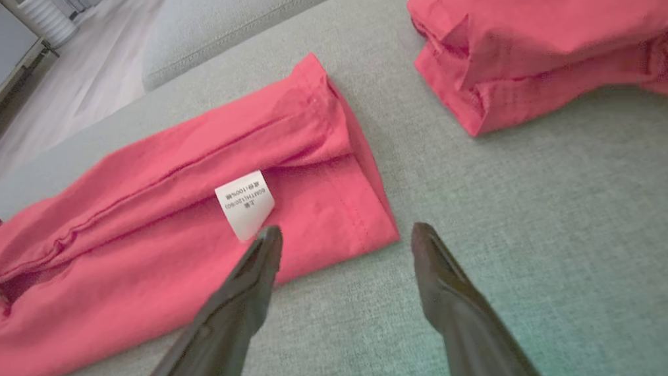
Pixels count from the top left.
does the white care label seen at 244,202 sit closer to the lens than the spot at 392,344 does
Write 1 for yes and 0 for no. -> 0
What is the distance between the camera and the spot at 112,210 (centimeters)? No need to be exact. Don't use digits. -> nineteen centimetres
which is deeper the spot at 427,185 or the spot at 58,22 -> the spot at 58,22
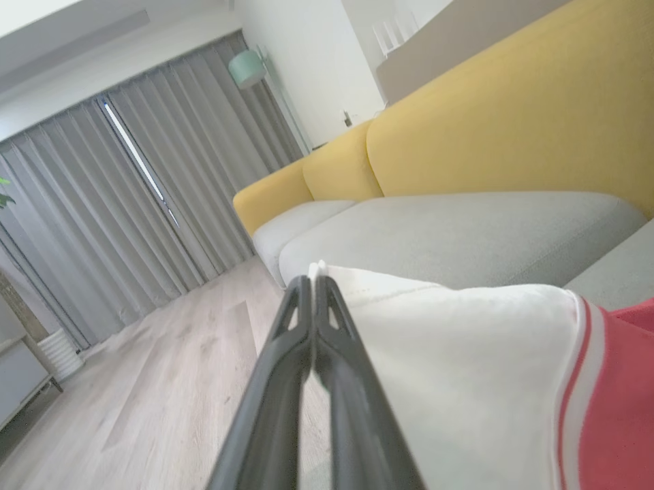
does the yellow backrest seen at 557,102 sit closer to the lens than the spot at 262,17 does
Write 1 for yes and 0 for no. -> 1
What is the distance between the camera and the spot at 171,201 (centimeters)? No need to be exact. Don't use digits. -> three hundred twenty-four centimetres
which is deeper the spot at 243,250 or the spot at 242,364 -> the spot at 243,250
